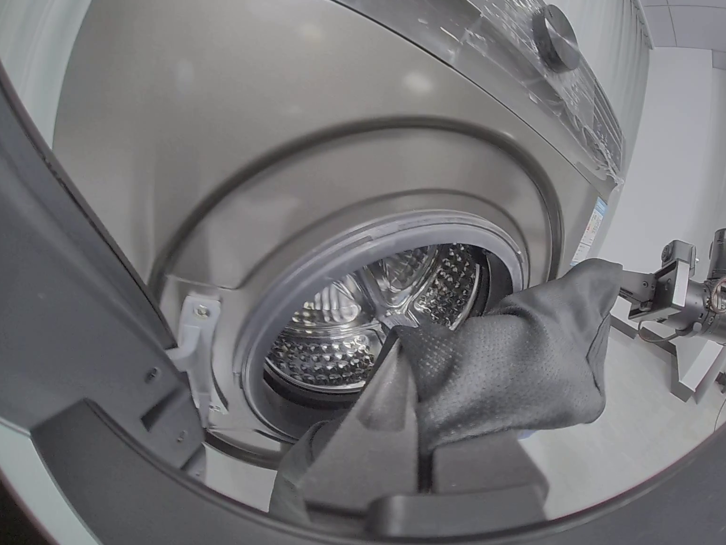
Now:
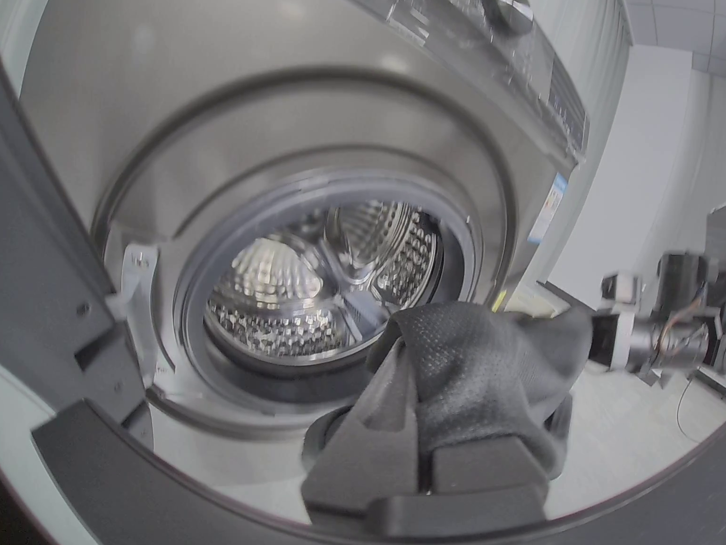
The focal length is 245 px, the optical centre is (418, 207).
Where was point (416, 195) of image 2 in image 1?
[475, 235]
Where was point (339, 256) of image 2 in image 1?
[377, 282]
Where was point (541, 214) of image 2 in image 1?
[583, 238]
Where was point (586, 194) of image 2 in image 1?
[615, 204]
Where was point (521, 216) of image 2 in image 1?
[566, 242]
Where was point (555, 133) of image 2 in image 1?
[598, 159]
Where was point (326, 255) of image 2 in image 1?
[364, 282]
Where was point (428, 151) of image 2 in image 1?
[485, 190]
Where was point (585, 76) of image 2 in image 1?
[609, 85]
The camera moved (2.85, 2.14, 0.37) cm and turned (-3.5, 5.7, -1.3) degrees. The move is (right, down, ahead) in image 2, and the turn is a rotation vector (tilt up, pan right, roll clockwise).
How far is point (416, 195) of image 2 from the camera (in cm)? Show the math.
Match in image 1: (475, 235)
Lens distortion: small
Without the rotation = (475, 235) rotated by (3.5, -5.7, 1.3) degrees = (449, 221)
Disparity in x = 449 - 416 = 33 px
Pixels from centre = 449 - 418 = 31 px
Depth = (focal length × move right - pixels from centre × move ahead) / disparity = (245 × 2.85 - 31 × 0.37) / 33 = (698.25 - 11.47) / 33 = 686.78 / 33 = 20.8 cm
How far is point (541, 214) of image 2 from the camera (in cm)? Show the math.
Match in image 1: (583, 238)
Lens distortion: too large to triangulate
Estimated depth ≈ 34.4 cm
